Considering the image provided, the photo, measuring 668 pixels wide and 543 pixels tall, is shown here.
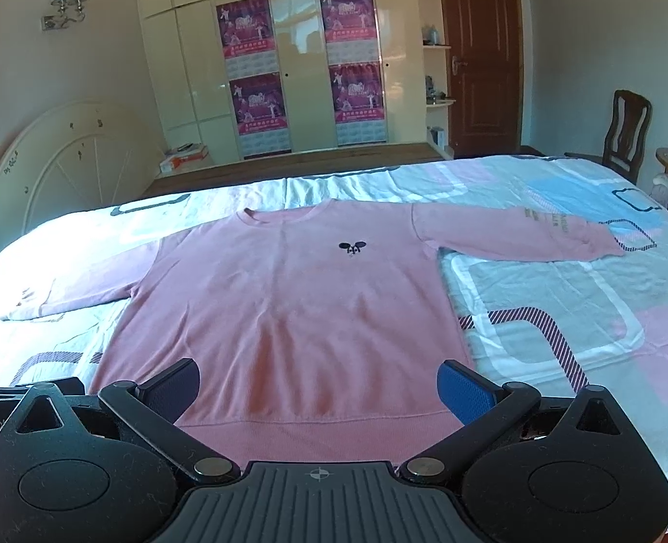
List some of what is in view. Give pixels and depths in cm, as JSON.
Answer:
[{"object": "hem", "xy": [319, 433], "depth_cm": 32.0}]

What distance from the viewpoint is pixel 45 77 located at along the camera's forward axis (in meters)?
1.122

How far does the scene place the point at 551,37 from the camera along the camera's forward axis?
2363 mm

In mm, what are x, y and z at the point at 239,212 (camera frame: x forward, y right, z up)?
(729, -198, 124)

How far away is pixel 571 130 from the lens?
2.542 metres

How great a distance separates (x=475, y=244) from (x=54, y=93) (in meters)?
1.921

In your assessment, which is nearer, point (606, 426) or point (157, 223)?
point (606, 426)

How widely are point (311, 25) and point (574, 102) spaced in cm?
231.3

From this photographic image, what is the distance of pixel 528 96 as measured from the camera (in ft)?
9.902

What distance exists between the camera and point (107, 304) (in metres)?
0.537

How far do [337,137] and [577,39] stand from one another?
2347mm

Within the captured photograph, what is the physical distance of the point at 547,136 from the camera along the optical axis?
9.654 feet

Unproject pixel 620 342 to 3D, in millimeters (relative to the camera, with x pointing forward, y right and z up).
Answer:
(349, 373, -90)

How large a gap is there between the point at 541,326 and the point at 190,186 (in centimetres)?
209.6

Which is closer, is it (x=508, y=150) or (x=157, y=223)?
(x=157, y=223)

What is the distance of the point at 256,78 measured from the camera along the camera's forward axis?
2.399 metres

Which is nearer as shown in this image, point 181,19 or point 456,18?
point 181,19

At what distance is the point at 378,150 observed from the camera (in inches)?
86.28
